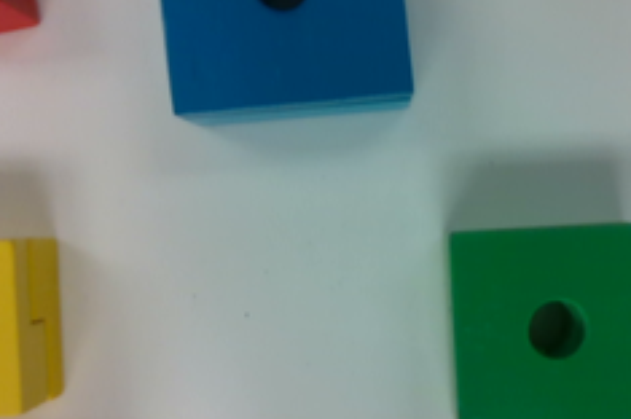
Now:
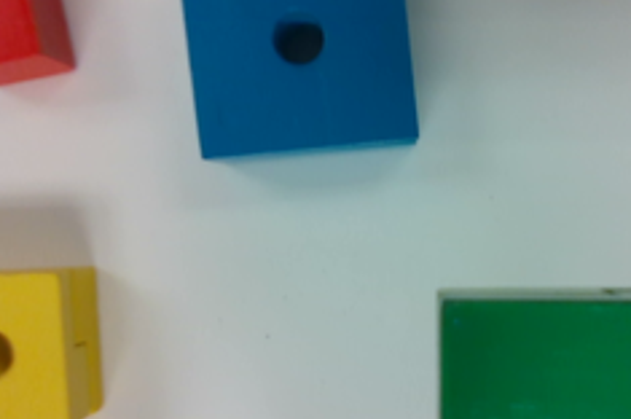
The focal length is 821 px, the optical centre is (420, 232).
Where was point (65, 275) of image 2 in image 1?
[21, 244]
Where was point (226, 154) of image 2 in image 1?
[201, 109]
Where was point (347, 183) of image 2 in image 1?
[334, 150]
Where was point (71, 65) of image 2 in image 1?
[35, 20]
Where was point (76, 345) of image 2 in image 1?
[32, 322]
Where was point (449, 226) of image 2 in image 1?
[444, 198]
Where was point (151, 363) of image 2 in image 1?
[117, 345]
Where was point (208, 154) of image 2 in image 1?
[180, 109]
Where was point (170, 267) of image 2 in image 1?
[139, 239]
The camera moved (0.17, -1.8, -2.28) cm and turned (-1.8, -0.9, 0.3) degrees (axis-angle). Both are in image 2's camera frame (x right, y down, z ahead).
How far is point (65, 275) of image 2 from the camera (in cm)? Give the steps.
In image 1: (21, 244)
Lens distortion: small
Corrected for the turn = (21, 244) rotated by (1.8, 0.9, -0.3) degrees = (37, 220)
Parallax in y = 220 − 275 = -55 px
Pixels from centre = 220 − 232 = -12 px
Depth = (focal length × move down − pixels from centre × move ahead) ÷ parallax = (821 × (-1.8) − (-12) × (-2.28)) ÷ (-55) = (-1477.8 − 27.36) ÷ (-55) = -1505.16 ÷ (-55) = 27.4 cm
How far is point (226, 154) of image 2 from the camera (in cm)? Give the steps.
In image 1: (201, 109)
Lens distortion: small
Corrected for the turn = (201, 109) rotated by (1.8, 0.9, -0.3) degrees = (213, 84)
Parallax in y = 84 − 154 = -70 px
Pixels from centre = 84 − 232 = -148 px
Depth = (focal length × move down − pixels from centre × move ahead) ÷ parallax = (821 × (-1.8) − (-148) × (-2.28)) ÷ (-70) = (-1477.8 − 337.44) ÷ (-70) = -1815.24 ÷ (-70) = 25.9 cm
